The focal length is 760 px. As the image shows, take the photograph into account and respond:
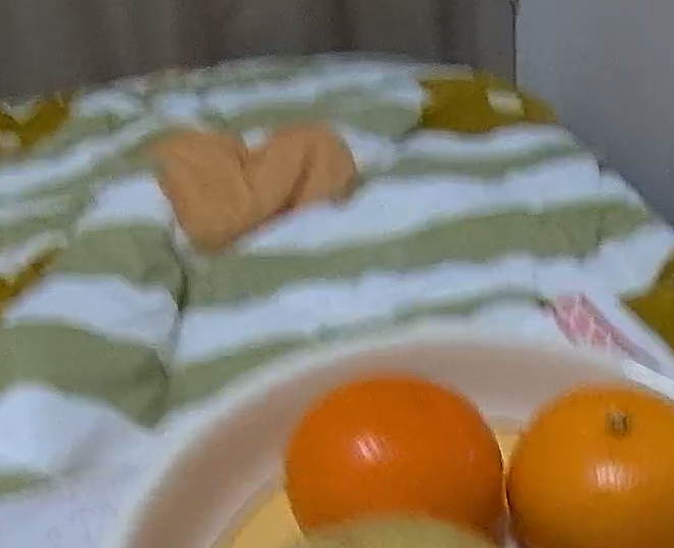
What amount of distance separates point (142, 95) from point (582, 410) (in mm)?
948

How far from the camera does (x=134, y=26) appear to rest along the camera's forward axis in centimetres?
120.4

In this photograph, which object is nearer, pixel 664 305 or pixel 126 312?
pixel 664 305

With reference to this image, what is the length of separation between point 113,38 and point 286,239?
0.695 m

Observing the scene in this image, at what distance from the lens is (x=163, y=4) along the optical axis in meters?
1.195

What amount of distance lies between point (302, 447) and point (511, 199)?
1.958ft

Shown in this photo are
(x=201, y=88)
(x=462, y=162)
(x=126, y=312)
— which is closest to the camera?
(x=126, y=312)

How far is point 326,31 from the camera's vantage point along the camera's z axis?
1326mm

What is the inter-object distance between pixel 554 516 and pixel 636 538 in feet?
0.072

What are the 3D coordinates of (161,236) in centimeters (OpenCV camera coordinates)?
(-15.3, -3.7, 66.4)

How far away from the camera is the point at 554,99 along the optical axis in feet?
3.861

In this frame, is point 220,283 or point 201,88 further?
point 201,88

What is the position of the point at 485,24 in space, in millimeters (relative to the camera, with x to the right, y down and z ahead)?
(243, -440, 1254)

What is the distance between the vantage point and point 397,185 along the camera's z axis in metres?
0.787

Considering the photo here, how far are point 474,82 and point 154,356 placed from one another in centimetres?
66.4

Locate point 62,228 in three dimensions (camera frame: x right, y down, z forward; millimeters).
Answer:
(-266, -54, 721)

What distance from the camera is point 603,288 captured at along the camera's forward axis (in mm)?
638

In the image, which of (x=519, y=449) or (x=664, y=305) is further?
(x=664, y=305)

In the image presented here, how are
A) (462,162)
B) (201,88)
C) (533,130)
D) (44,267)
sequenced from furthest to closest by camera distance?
(201,88)
(533,130)
(462,162)
(44,267)

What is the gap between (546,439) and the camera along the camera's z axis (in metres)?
0.190

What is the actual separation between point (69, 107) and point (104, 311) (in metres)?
0.541

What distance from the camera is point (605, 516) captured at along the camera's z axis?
174 millimetres

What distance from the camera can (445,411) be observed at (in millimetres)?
199
